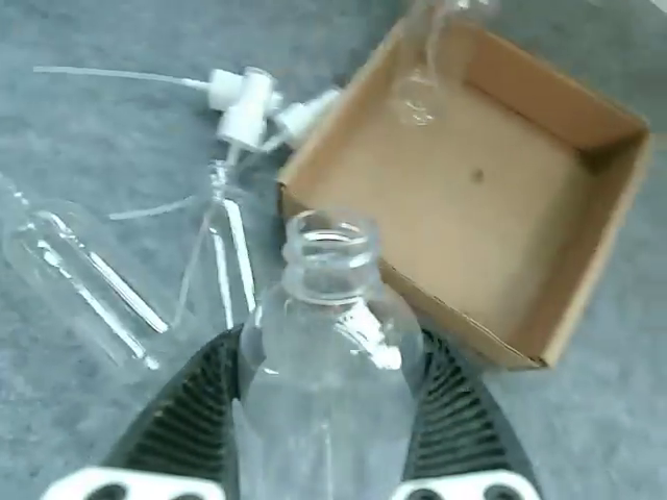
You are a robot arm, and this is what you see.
Question: Depth reading at the cardboard box at pixel <511, 230>? Answer in a sentence.
Answer: The z-distance from the camera to the cardboard box at pixel <511, 230> is 27.4 centimetres.

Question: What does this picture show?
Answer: A gripper holds a clear, uncapped bottle above a grey surface with an open cardboard box, more clear bottles and white pump tops on it.

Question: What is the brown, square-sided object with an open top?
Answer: A cardboard box

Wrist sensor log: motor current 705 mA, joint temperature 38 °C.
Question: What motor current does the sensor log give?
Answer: The motor current is 705 mA.

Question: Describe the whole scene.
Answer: A gripper with dark, ridged fingers is holding a transparent bottle with no cap. Behind it, on a grey surface, are an open cardboard box, some white pump or spray tops with thin tubes, and other clear bottles. One clear bottle is at the box's far edge, partly cut off by the top of the picture.

